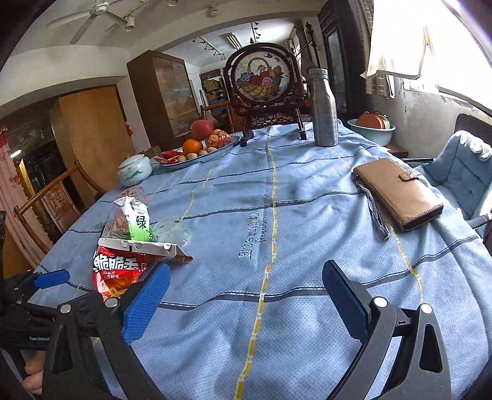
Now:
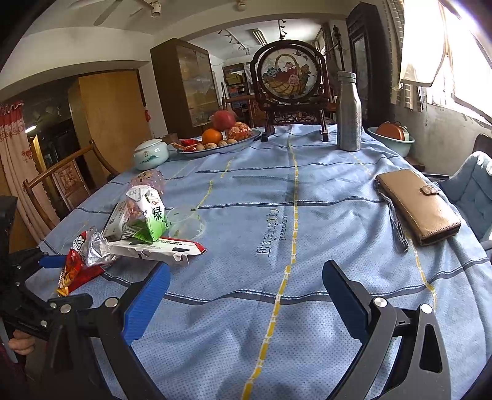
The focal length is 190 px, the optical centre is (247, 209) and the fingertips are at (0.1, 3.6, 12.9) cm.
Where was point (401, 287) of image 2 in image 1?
[384, 274]
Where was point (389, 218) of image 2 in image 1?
[368, 208]
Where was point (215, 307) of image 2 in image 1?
[203, 310]
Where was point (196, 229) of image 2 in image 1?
[181, 239]
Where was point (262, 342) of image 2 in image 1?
[249, 339]
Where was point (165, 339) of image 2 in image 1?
[161, 343]
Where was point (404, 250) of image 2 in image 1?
[384, 238]
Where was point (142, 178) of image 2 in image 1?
[126, 194]
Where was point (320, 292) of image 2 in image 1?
[301, 287]
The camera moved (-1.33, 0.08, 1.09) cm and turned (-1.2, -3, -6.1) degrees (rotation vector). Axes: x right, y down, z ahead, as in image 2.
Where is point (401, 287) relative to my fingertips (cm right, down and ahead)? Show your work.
In image 1: (384, 274)
Lens distortion: too large to triangulate
Depth by eye ~ 12.0 cm
Right of the camera ~ 14.2 cm
Down from the camera ~ 7.1 cm
Offset = (right, down, depth) - fingertips = (14.2, 7.1, 12.0) - (0.1, 3.6, 12.9) = (14.1, 3.5, -0.9) cm
Between the fingers? no
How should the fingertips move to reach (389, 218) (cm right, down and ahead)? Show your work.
In image 1: (368, 208)
Lens distortion: too large to triangulate
Depth by eye ~ 19.3 cm
Right of the camera ~ 18.2 cm
Down from the camera ~ 1.1 cm
Offset = (right, down, depth) - fingertips = (18.2, 1.1, 19.3) - (0.1, 3.6, 12.9) = (18.1, -2.5, 6.4) cm
Between the fingers? no
